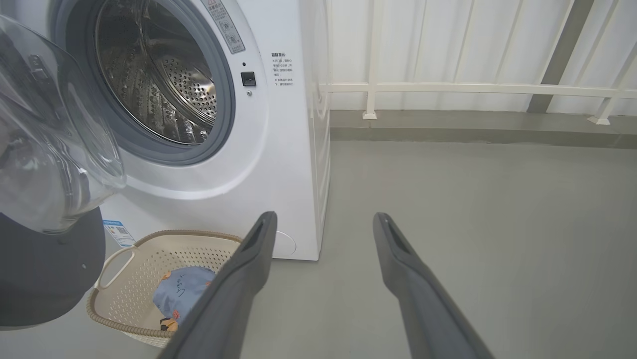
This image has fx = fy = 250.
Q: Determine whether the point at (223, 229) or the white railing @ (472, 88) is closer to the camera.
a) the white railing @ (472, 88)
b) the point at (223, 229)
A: b) the point at (223, 229)
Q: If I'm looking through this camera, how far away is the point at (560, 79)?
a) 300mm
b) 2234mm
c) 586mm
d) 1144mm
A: d) 1144mm
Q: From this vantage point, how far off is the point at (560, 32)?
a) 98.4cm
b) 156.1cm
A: a) 98.4cm
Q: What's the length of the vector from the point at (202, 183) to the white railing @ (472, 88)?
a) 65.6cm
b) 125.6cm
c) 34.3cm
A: b) 125.6cm
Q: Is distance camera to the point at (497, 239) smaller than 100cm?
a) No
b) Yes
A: b) Yes
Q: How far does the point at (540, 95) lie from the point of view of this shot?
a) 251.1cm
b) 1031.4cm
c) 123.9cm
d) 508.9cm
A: c) 123.9cm
